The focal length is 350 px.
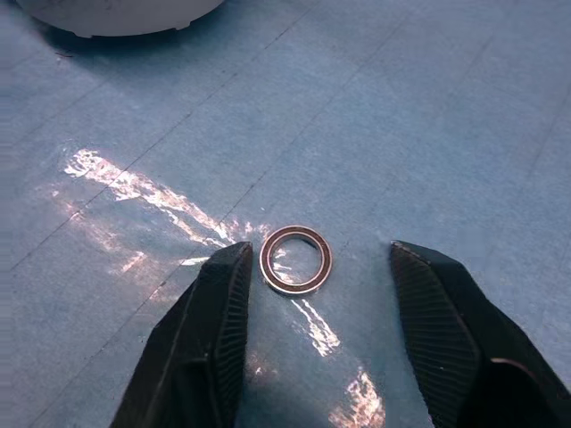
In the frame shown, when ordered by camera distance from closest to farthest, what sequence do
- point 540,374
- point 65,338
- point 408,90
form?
point 540,374 < point 65,338 < point 408,90

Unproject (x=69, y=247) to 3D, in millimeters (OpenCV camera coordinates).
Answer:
(-61, 10, 102)

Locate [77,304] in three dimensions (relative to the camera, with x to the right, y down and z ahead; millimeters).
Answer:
(-55, 25, 95)

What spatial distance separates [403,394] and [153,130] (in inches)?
4.46

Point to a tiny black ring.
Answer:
(294, 259)

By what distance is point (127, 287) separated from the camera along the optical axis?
0.100 meters

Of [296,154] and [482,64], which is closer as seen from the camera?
[296,154]

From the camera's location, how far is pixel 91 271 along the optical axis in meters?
0.099

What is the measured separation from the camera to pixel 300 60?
0.143 metres

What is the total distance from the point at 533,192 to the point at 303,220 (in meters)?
0.083

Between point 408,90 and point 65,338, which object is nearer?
point 65,338

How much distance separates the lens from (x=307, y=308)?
0.329 feet

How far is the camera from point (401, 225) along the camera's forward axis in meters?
0.114

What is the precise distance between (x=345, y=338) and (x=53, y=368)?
7.6cm

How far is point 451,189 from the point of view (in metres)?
0.121

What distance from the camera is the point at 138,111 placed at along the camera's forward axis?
0.418 ft

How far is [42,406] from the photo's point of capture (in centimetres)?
8.5

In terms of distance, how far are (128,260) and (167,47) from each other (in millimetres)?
89
